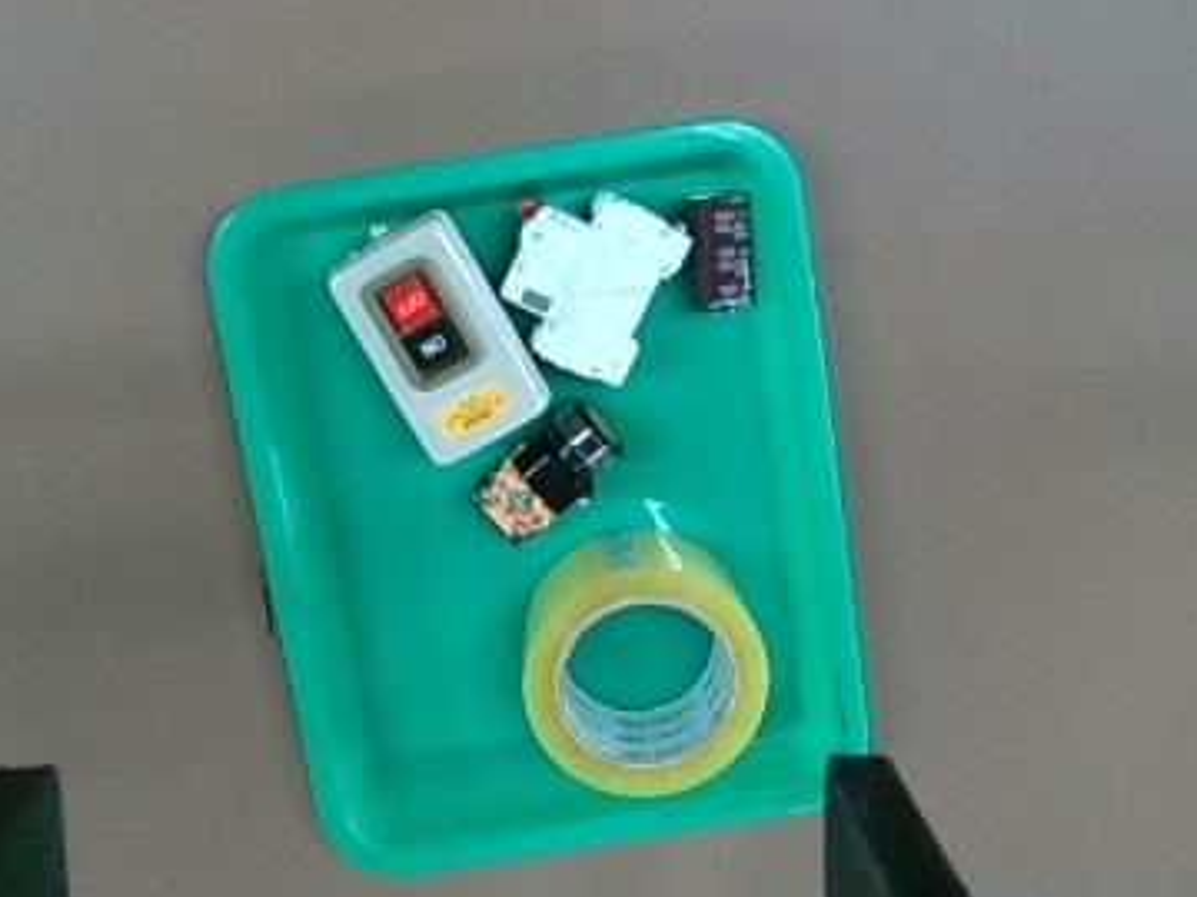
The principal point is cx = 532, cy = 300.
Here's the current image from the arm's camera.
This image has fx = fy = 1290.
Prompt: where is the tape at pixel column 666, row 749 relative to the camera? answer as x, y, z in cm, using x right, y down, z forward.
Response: (6.2, 20.7, 59.1)

